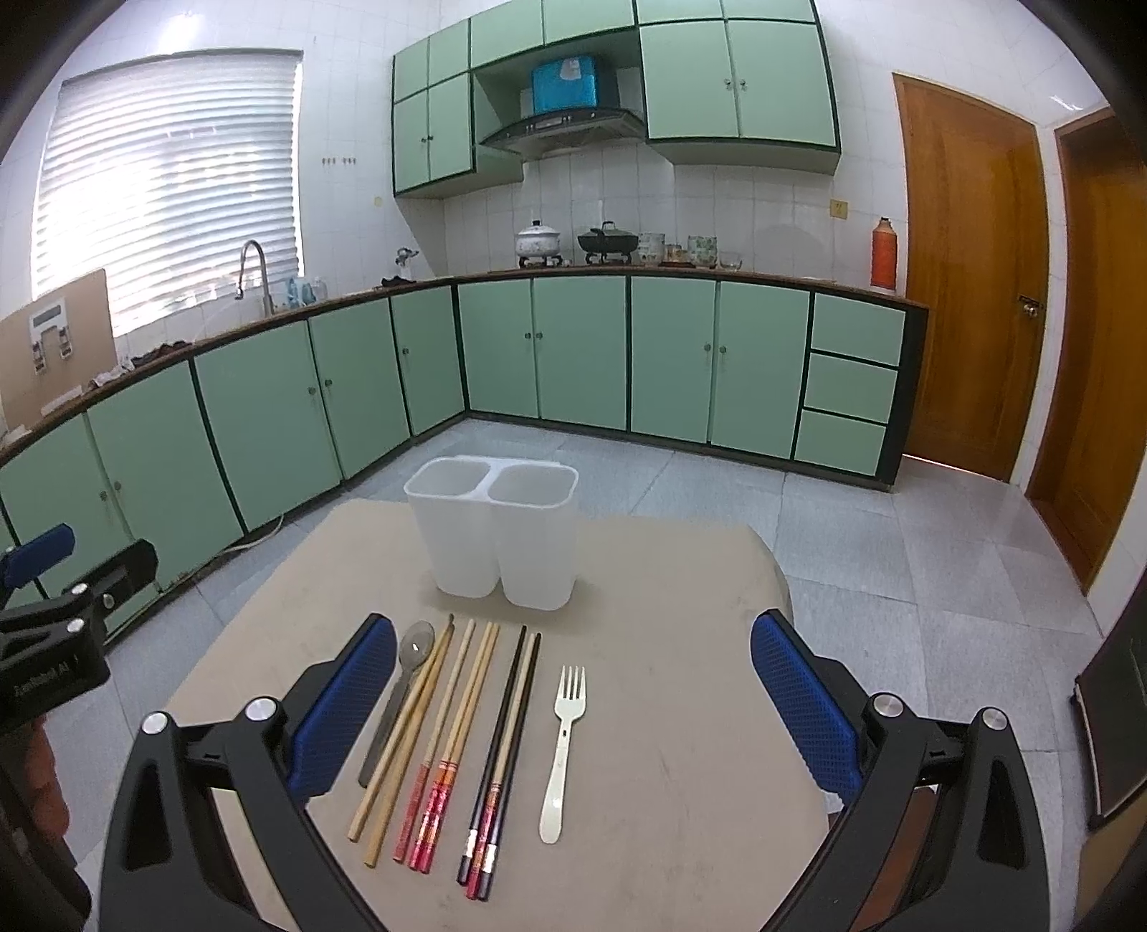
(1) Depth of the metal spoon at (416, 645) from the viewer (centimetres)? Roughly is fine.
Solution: 35
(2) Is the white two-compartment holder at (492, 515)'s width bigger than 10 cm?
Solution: yes
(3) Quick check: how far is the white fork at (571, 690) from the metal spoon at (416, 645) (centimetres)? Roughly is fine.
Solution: 14
